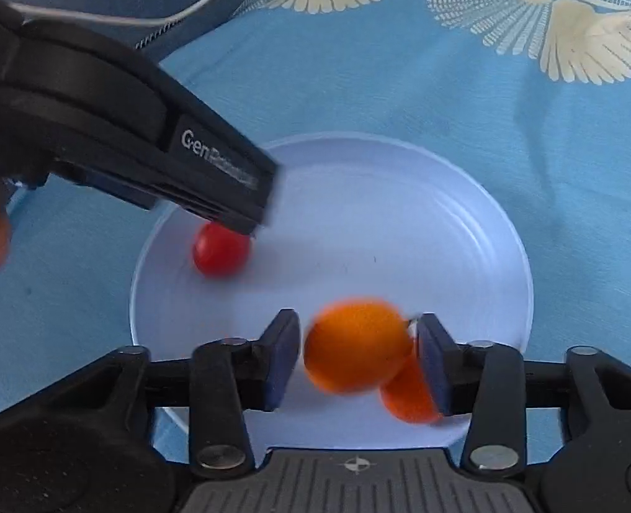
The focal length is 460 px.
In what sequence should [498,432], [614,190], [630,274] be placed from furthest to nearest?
1. [614,190]
2. [630,274]
3. [498,432]

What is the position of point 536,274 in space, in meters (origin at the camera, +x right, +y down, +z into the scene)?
(0.118, 0.012, 0.229)

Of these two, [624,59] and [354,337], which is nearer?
[354,337]

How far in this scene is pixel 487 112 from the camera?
0.299 m

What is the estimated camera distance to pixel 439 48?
1.137 feet

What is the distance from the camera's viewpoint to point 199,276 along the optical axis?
0.241 m

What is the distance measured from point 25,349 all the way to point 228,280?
5.25 inches

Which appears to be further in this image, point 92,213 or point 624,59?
point 624,59

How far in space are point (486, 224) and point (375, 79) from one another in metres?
0.164

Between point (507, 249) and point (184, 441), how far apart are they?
176 mm

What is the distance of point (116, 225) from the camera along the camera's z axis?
27.7cm

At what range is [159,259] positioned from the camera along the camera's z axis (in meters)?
0.234

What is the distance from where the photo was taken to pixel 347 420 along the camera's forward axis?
0.192 meters

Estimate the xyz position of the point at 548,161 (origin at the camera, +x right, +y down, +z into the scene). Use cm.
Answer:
(15.3, -6.1, 27.4)

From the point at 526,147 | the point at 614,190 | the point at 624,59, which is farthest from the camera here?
the point at 624,59

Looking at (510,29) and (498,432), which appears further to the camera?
(510,29)

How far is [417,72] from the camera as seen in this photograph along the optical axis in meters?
0.331

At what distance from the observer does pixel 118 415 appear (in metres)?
0.071

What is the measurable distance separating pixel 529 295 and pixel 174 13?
14.77 inches

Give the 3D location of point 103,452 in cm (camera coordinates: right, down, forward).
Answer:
(-3.1, 2.9, 5.9)

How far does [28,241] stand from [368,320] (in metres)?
0.262

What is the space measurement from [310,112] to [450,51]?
0.133 metres

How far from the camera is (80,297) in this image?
0.815ft
